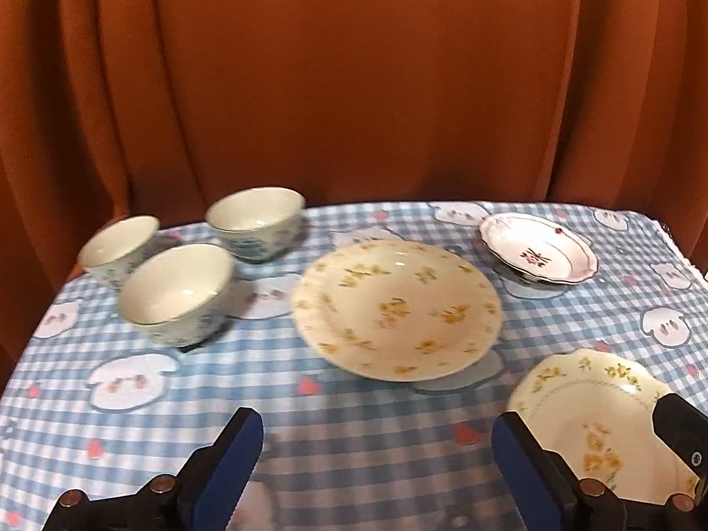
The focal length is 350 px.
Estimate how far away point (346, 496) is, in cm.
23.6
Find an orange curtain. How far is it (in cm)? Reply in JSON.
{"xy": [342, 59], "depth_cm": 38.6}
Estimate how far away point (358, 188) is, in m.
0.544
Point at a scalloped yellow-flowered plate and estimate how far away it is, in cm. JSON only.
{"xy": [603, 434], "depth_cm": 26.0}
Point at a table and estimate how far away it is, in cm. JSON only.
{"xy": [314, 434], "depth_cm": 27.2}
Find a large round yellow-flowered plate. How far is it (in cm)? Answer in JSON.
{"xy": [398, 308], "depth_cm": 37.5}
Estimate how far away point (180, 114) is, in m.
0.387
